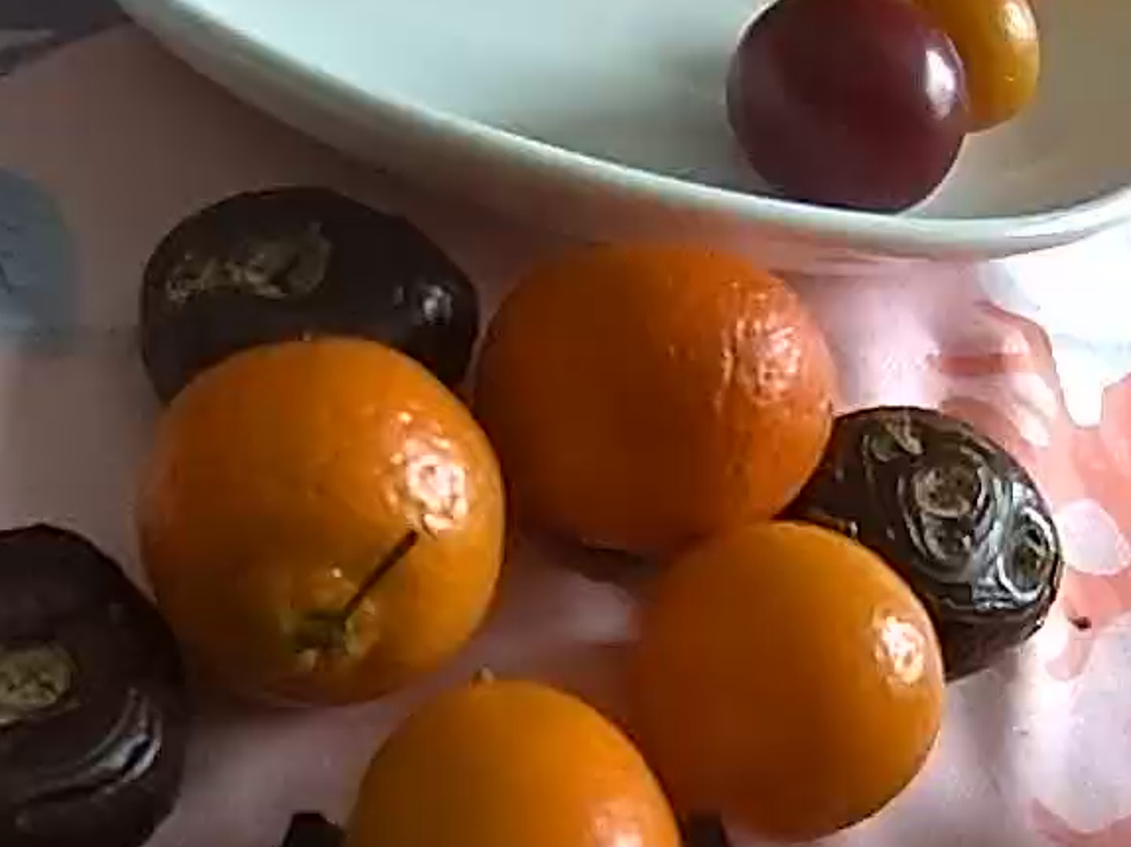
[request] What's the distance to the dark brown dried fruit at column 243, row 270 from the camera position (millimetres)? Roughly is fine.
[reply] 154
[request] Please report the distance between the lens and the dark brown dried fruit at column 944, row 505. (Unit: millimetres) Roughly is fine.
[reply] 152
